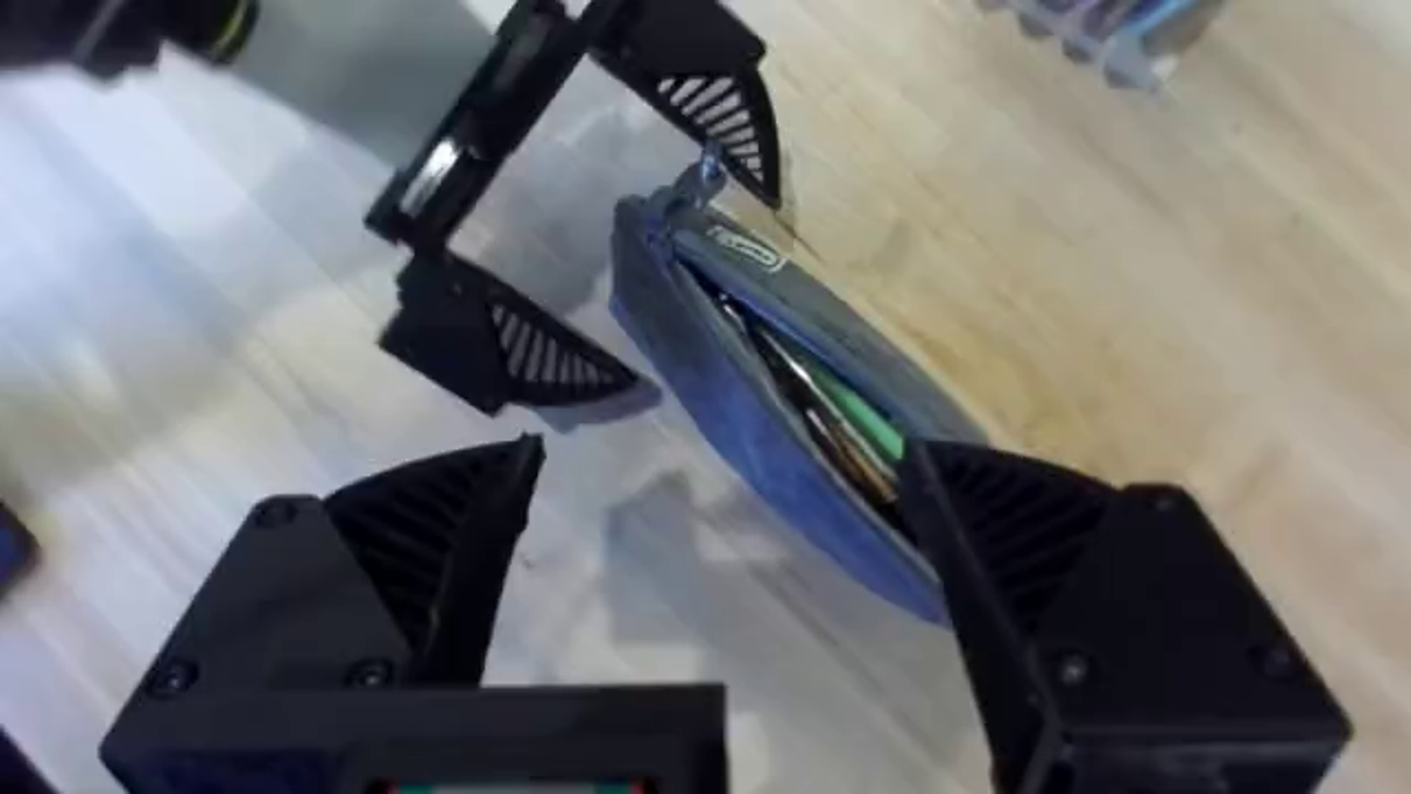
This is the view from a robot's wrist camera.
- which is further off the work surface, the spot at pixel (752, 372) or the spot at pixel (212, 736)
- The spot at pixel (212, 736).
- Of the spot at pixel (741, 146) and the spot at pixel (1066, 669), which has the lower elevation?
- The spot at pixel (741, 146).
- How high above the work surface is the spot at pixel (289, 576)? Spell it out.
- Thirty centimetres.
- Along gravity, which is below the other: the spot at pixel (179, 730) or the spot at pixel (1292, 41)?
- The spot at pixel (1292, 41).
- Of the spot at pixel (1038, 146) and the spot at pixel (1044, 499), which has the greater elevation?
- The spot at pixel (1044, 499).
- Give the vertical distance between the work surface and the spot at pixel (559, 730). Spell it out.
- Thirty-two centimetres.
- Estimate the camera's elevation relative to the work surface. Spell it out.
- Forty centimetres.
